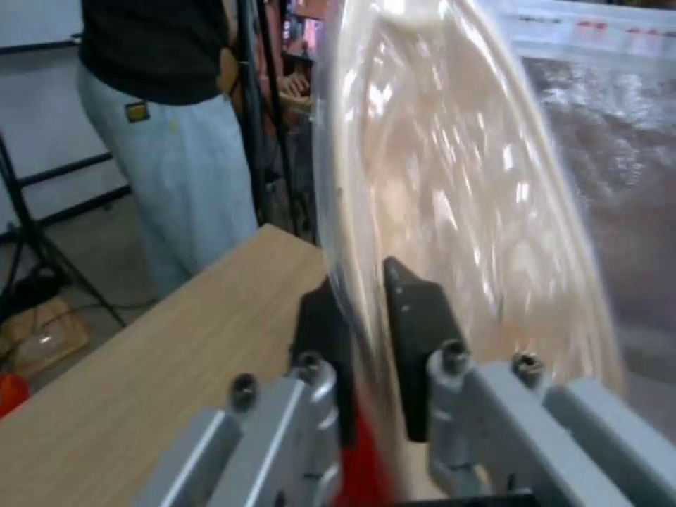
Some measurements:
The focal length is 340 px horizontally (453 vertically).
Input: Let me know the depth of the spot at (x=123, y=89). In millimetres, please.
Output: 722 mm
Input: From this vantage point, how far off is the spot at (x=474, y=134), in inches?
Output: 7.3 in
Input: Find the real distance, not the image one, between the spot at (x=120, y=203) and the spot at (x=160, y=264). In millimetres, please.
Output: 1761 mm
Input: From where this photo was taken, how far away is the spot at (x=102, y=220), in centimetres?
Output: 225.1 cm
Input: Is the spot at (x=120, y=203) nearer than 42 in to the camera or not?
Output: no
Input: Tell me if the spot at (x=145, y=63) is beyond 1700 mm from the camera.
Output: no
